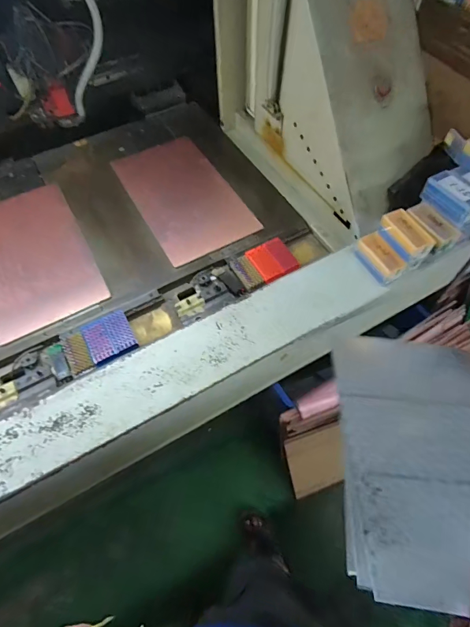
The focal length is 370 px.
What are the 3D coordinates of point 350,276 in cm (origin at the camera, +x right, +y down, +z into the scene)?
(28.7, -9.2, 91.3)

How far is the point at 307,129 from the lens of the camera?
1.010 m

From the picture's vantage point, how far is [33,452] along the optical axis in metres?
0.734

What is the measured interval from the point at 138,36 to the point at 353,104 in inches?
33.57

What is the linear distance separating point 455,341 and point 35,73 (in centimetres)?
148.3

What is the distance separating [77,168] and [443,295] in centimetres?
129.2

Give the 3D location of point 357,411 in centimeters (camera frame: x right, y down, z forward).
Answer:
(22.1, 17.6, 66.4)

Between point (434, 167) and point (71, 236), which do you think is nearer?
point (434, 167)

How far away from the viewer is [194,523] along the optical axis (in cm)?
152.4

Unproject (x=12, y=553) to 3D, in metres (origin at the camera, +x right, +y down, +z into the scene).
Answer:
(-0.861, 0.932, 1.429)

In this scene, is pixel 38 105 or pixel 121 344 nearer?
pixel 121 344

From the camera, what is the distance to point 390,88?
90.9 cm

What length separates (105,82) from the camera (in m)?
1.291

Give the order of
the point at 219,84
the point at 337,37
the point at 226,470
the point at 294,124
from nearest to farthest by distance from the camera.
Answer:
the point at 337,37 → the point at 294,124 → the point at 219,84 → the point at 226,470

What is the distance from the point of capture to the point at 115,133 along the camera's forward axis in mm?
1339

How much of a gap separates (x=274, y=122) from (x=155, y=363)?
0.799 m

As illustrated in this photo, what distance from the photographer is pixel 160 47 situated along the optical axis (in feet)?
4.386

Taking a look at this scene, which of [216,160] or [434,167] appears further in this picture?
[216,160]

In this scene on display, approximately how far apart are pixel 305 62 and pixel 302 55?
0.018 metres

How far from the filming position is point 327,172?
1004mm

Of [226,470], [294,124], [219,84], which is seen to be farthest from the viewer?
[226,470]

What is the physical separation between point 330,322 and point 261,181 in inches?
23.28

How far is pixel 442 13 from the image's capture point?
85.4 cm
